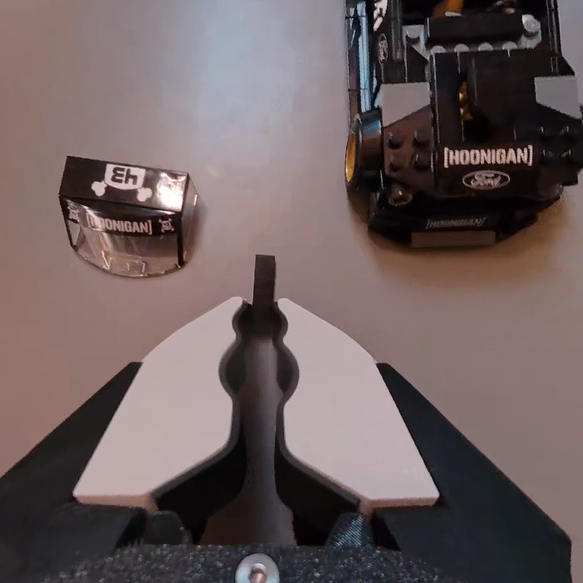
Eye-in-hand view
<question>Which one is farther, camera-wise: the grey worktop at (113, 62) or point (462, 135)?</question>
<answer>the grey worktop at (113, 62)</answer>
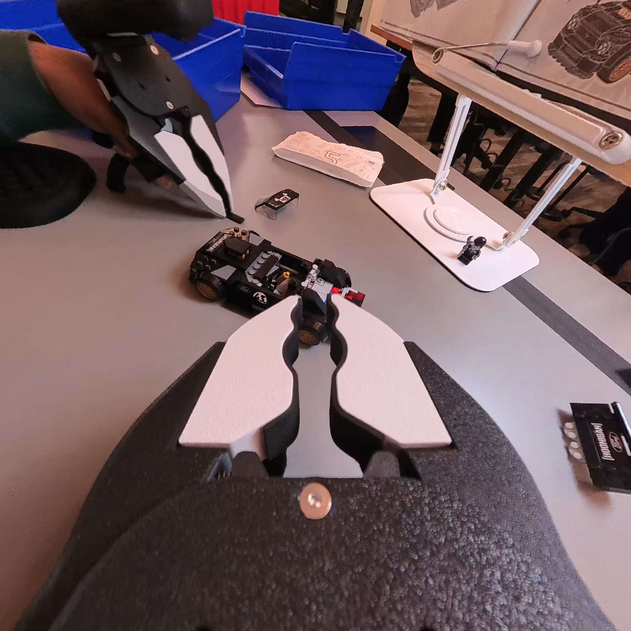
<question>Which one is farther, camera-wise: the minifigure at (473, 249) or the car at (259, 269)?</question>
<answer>the minifigure</answer>
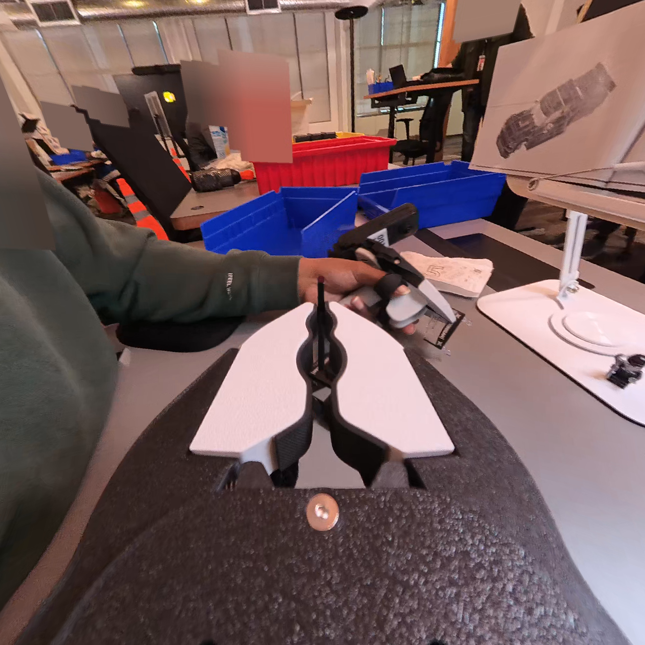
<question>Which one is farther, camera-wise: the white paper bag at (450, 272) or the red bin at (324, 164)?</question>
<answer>the red bin</answer>
